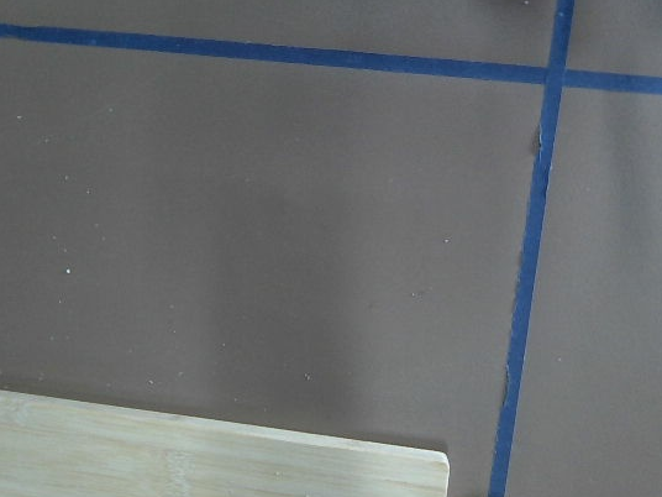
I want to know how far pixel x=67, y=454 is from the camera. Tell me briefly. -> Looks like 37.8 cm.
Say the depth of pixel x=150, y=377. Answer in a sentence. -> Its depth is about 38.4 cm.
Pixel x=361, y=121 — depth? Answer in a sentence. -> It's 35.6 cm away.
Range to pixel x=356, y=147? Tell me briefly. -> About 35.8 cm.
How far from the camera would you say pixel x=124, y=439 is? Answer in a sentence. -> I'd estimate 37.4 cm.
